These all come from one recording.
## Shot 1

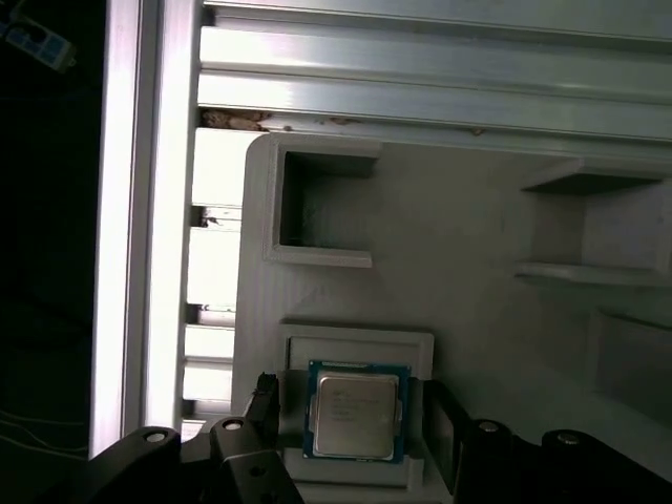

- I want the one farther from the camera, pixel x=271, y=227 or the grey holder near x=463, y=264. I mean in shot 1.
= grey holder near x=463, y=264
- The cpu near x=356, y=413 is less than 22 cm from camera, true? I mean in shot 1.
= Yes.
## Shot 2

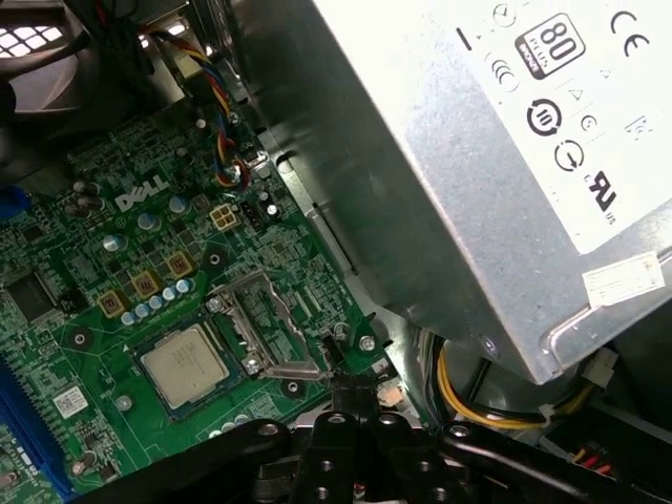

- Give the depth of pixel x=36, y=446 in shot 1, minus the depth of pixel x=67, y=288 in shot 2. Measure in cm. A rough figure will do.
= 82
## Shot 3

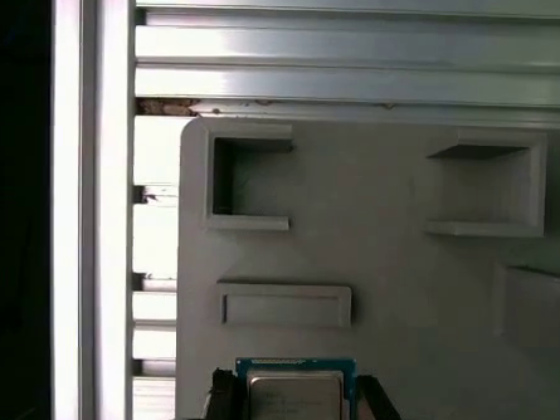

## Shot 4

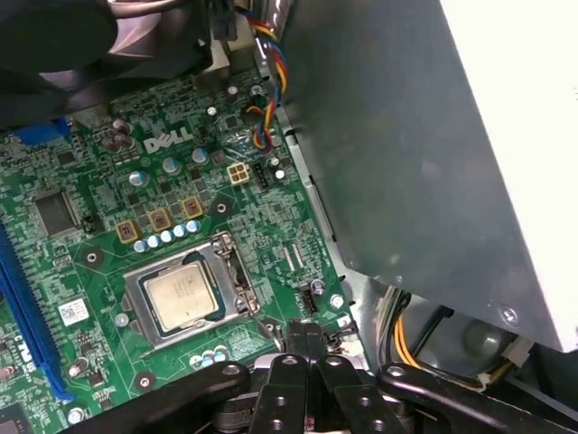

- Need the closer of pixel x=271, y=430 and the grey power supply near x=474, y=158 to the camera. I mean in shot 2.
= grey power supply near x=474, y=158
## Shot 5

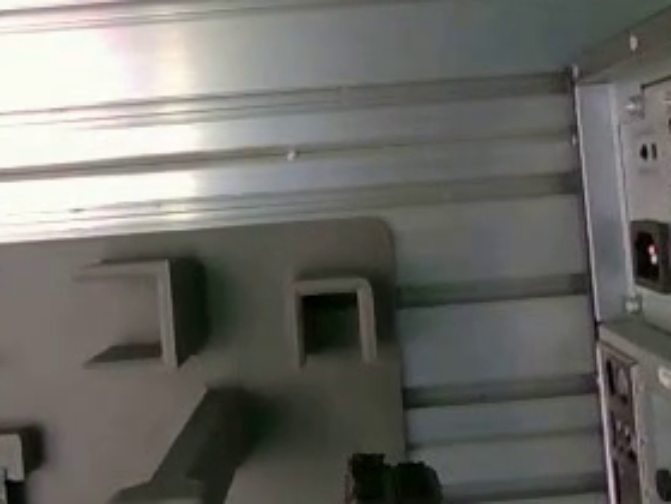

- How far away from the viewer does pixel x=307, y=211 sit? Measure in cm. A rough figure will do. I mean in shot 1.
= 16
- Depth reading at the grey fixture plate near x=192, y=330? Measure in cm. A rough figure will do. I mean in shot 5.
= 36
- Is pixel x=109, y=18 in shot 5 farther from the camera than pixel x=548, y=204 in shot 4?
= Yes.
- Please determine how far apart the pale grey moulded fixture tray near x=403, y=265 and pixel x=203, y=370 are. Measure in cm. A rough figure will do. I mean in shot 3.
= 10
